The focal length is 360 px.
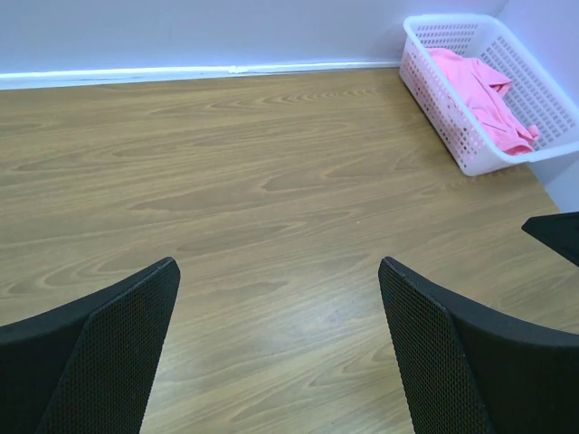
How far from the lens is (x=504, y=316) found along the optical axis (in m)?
0.09

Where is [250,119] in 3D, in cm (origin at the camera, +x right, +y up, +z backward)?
(-7.0, 17.0, -59.3)

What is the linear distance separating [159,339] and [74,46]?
575 mm

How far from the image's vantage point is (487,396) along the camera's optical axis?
6.8cm

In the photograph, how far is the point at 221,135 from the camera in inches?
22.19

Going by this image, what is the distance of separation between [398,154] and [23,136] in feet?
1.92

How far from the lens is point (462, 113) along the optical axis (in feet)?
1.89

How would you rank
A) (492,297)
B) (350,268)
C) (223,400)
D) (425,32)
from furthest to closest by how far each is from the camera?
(425,32) → (492,297) → (350,268) → (223,400)

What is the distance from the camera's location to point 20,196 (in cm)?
44.6

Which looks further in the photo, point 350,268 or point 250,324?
point 350,268

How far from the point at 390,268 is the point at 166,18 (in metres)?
0.56

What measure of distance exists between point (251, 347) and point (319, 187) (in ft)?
0.86

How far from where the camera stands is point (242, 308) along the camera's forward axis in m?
0.45

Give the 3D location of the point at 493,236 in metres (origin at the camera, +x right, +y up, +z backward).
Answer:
(0.346, -0.026, -0.603)

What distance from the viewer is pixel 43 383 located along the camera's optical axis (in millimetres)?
70

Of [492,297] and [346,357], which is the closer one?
[346,357]

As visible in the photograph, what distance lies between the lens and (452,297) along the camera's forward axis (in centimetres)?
9.9
